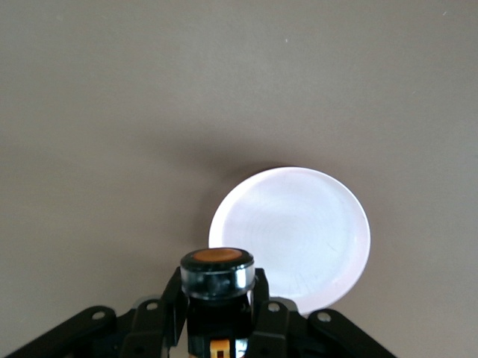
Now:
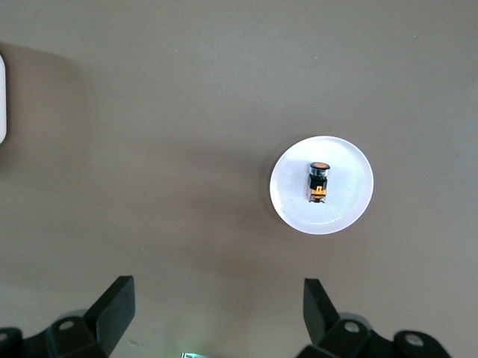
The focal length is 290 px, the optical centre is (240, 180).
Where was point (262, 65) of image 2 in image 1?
[196, 50]
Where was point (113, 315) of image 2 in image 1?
on the gripper
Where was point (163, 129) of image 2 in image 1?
[43, 147]
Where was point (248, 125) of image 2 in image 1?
[175, 146]
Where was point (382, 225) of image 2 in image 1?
[379, 299]
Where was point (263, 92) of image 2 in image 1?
[198, 95]
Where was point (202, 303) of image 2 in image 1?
out of view
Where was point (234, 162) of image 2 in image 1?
[156, 201]
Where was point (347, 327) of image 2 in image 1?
on the gripper
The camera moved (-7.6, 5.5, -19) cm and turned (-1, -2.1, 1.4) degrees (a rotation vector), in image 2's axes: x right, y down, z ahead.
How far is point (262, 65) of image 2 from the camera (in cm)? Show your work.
Same point in image 1: (196, 50)
Lens distortion: small
With the camera's turn undone = (196, 50) rotated by (1, 2.1, -1.4) degrees = (203, 46)
Parallax in x = 203 - 262 = -59 px
Pixels from centre = 203 - 240 = -37 px
Depth = (focal length * move right - pixels from centre * move ahead) / parallax = (290 * (-7.6) - (-37) * (-19)) / (-59) = (-2204 - 703) / (-59) = -2907 / (-59) = 49.3 cm
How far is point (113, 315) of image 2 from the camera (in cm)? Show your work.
Same point in image 1: it moves with the camera, so can't triangulate
Depth ≈ 12.5 cm
